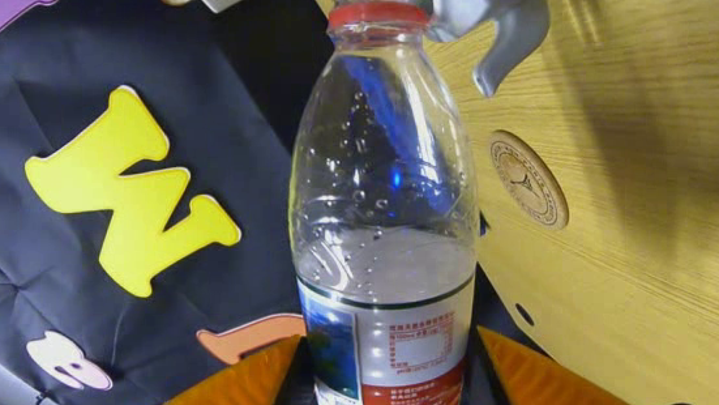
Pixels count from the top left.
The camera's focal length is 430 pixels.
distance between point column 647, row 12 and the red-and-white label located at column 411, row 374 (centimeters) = 15.2
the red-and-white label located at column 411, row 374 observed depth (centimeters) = 11.6
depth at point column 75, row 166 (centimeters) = 59.6
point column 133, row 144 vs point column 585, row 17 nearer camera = point column 585, row 17
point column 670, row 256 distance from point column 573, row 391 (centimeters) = 12.9
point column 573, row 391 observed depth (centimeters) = 9.3
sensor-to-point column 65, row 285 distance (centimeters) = 68.3
